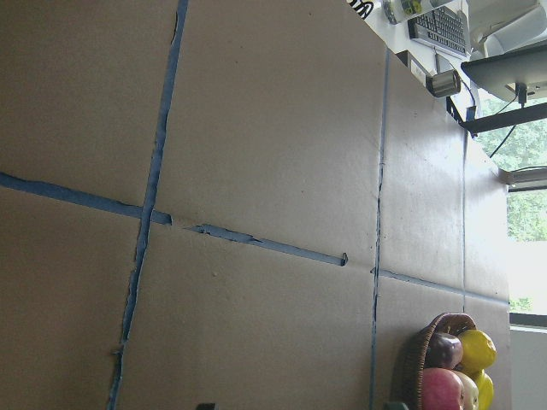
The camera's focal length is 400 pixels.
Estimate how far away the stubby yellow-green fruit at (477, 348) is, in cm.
70.8
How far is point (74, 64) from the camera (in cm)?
30.0
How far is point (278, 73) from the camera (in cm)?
47.5
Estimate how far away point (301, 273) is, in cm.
47.5
